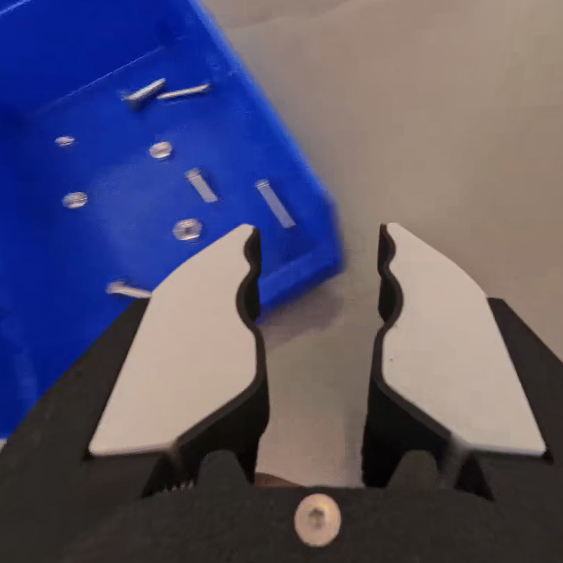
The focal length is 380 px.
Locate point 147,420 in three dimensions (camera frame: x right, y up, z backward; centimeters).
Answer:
(-2.2, -2.3, -7.0)

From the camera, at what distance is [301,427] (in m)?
0.26

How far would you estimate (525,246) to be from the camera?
0.25 m

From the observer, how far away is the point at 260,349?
81mm

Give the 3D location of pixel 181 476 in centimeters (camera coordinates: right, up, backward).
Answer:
(-1.6, -3.3, -6.9)

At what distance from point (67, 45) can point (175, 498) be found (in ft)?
1.28

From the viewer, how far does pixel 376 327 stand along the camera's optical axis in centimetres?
26.2

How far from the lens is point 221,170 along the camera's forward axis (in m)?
0.31

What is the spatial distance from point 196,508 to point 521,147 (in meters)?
0.32

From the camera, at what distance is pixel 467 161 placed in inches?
10.81

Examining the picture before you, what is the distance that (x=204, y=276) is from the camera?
4.03 inches

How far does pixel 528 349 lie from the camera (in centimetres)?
7.4

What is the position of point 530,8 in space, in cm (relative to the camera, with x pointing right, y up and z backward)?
(21.9, 24.0, -29.4)

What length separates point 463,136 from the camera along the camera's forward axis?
28.0 centimetres

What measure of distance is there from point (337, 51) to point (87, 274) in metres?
0.28
